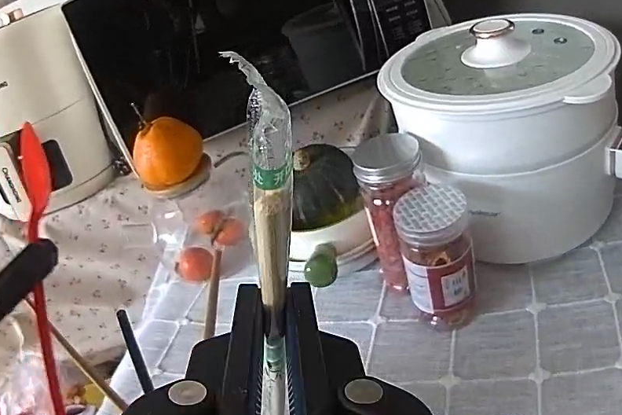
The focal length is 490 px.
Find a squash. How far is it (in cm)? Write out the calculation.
Location: (166, 144)
Endpoints: (167, 116), (167, 187)
Size in the image = 187 - 116 = 71 px
Physical size ≈ 7.5 cm
Depth = focal length * physical size / size in the image = 490 * 7.5 / 71 = 51.8 cm
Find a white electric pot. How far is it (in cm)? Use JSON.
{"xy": [506, 101], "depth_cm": 32.1}
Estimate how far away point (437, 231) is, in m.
0.332
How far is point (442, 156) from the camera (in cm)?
37.9
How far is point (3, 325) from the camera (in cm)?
70.0
